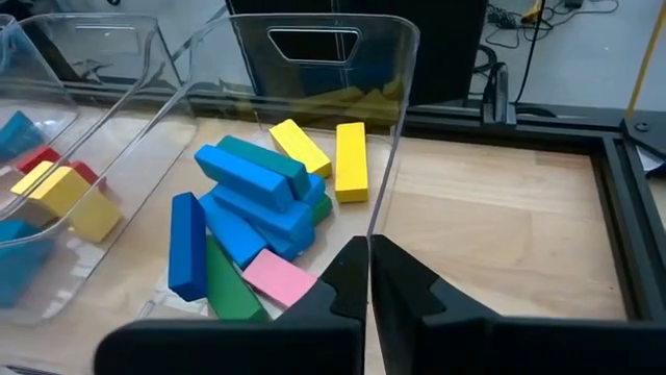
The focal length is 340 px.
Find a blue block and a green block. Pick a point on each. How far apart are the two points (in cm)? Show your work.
Blue block: pixel (188, 277), depth ≈ 19.3 cm
Green block: pixel (234, 303), depth ≈ 20.2 cm
Difference across the image ≈ 3.0 cm
Depth difference = 20.2 − 19.3 = 0.9 cm
Straight-line distance = √(difference across the image² + depth difference²) = √(3.0² + 0.9²) = 3.1 cm
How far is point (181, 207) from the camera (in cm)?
22.7
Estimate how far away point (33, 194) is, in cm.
25.3
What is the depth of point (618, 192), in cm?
22.1
